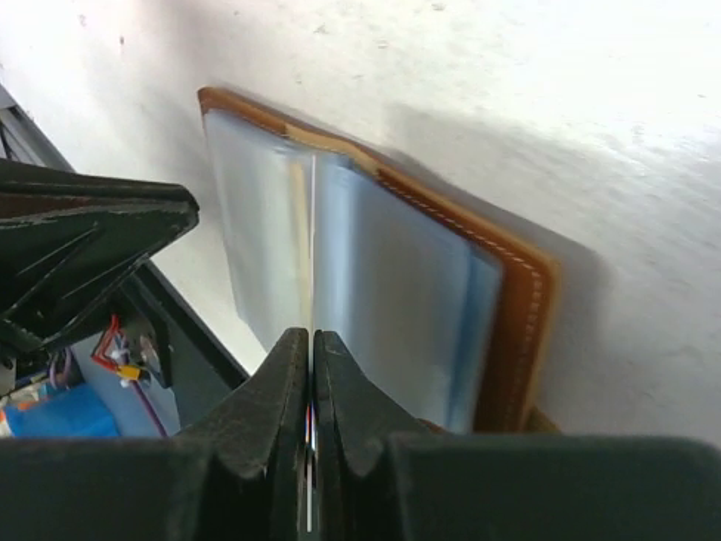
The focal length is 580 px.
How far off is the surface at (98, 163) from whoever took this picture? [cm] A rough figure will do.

38 cm

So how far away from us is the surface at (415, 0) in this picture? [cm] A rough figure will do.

13 cm

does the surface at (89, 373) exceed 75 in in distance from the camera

nope

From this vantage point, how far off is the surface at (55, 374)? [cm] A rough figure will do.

81 cm

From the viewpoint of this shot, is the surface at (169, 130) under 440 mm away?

yep

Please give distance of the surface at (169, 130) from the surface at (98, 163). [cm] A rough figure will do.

14 cm

